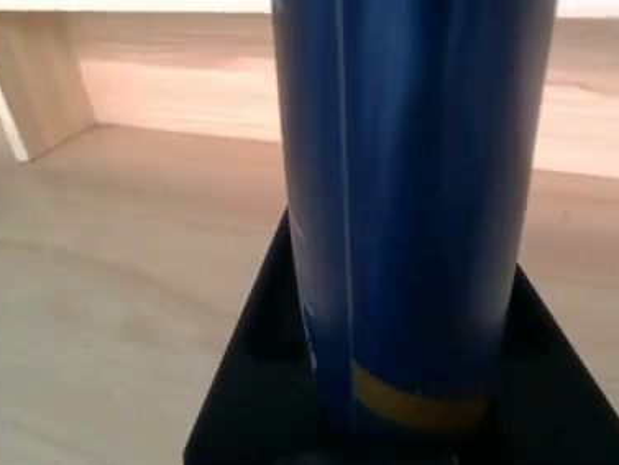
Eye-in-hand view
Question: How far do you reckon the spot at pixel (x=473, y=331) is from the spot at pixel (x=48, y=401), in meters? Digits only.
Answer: 0.316

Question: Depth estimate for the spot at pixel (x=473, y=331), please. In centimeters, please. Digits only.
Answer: 6.2

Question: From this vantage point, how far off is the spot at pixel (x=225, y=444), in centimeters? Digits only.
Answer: 6.7

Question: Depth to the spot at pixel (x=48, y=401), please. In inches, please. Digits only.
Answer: 12.5

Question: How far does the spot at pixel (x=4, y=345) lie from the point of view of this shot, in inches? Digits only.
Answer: 14.2

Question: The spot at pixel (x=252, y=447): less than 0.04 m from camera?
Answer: no

